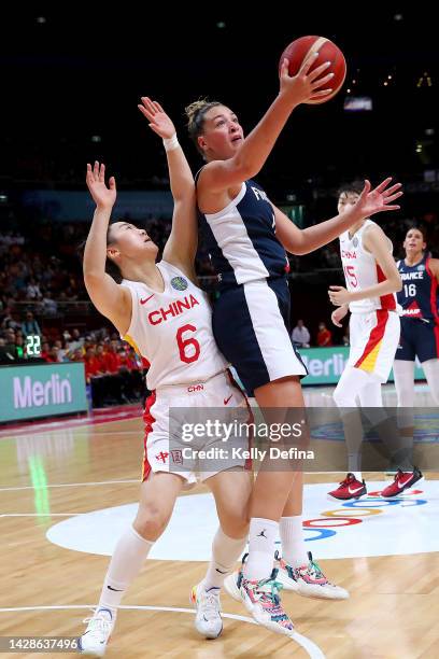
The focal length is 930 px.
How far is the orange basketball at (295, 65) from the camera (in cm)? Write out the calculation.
Opposite edges: (295, 40), (337, 92)
Physical size: about 25.6 cm
Size in pixels = sqrt((337 - 295)^2 + (92 - 40)^2) = 67 px
Depth = focal length * physical size / size in pixels = 930 * 25.6 / 67 = 355.3 cm
